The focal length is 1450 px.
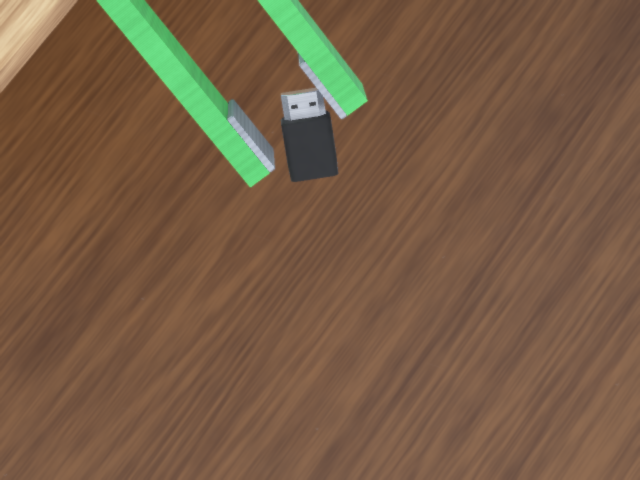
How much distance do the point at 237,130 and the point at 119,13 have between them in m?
0.054

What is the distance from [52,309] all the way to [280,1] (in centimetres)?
101.4

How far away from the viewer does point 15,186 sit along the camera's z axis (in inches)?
57.31

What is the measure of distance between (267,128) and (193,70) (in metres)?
1.007

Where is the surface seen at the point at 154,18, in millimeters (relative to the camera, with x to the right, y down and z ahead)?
(-54, -73, 477)

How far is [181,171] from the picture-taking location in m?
1.470

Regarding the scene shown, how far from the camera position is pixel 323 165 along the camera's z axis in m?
0.489

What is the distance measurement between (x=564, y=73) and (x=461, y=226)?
20.0cm

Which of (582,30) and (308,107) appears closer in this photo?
(308,107)

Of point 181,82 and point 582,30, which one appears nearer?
point 181,82

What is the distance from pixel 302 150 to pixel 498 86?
1049mm

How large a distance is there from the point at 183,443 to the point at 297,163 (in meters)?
0.963

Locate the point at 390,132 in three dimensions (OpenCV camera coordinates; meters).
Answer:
(0.073, -0.111, 1.492)

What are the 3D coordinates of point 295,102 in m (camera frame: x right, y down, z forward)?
(-0.008, -0.046, 0.483)

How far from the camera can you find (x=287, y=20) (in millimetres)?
465

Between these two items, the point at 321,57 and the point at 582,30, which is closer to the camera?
the point at 321,57

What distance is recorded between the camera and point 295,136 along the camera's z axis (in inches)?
19.08

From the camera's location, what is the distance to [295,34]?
1.530 feet

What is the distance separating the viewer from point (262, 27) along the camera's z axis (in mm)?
1506

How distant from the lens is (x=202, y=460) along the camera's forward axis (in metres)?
1.414

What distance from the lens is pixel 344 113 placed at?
0.477 meters
